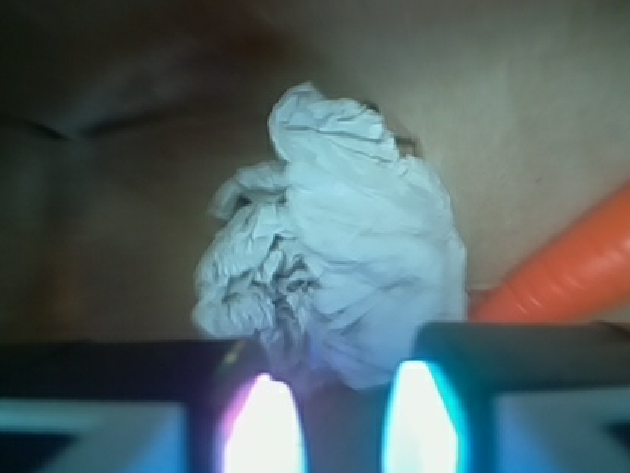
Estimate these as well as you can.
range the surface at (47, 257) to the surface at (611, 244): 0.144 m
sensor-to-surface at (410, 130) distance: 0.137 m
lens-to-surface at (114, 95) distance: 0.128 m
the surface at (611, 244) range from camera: 0.118 m
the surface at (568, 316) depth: 0.125 m
